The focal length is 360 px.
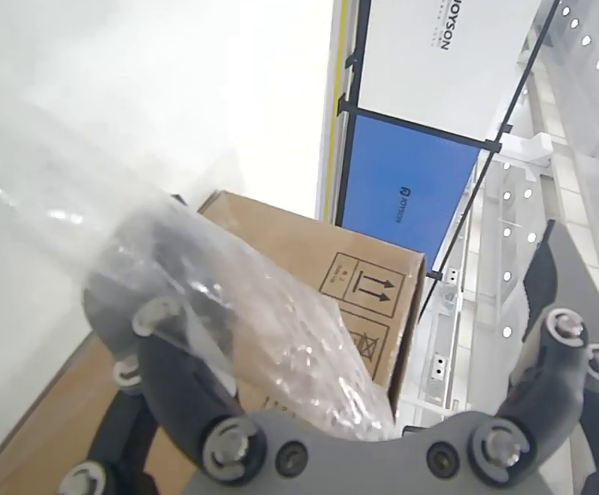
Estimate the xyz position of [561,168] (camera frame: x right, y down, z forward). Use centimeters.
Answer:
(418.7, -122.7, 502.4)

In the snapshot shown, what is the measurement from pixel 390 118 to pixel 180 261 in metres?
2.473

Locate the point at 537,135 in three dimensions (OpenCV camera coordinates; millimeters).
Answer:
(3641, -1708, 4836)

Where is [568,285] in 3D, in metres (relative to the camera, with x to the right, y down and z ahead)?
(0.069, 0.011, 0.084)

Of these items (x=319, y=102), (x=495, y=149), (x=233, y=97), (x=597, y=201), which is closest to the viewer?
(x=233, y=97)

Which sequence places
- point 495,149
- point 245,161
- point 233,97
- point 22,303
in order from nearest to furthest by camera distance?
point 22,303 → point 233,97 → point 245,161 → point 495,149

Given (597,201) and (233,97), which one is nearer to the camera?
(233,97)

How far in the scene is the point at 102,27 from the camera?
0.153 metres

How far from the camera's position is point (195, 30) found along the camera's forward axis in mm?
200

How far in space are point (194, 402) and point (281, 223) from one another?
0.196 m

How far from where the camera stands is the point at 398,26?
1908 millimetres

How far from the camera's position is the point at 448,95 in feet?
6.727

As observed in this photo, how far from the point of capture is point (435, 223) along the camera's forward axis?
275.8cm

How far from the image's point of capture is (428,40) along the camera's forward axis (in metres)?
1.889

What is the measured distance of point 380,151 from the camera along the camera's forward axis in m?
2.528

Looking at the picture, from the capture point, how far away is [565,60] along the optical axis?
5.379 m

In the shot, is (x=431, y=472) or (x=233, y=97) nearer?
(x=431, y=472)

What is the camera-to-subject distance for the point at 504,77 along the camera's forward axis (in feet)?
6.035

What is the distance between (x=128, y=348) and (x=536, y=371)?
88 millimetres

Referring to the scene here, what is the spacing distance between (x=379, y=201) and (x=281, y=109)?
2.608m

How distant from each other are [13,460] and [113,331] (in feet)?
0.496

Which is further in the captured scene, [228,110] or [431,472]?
[228,110]

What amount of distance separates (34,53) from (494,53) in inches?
89.89
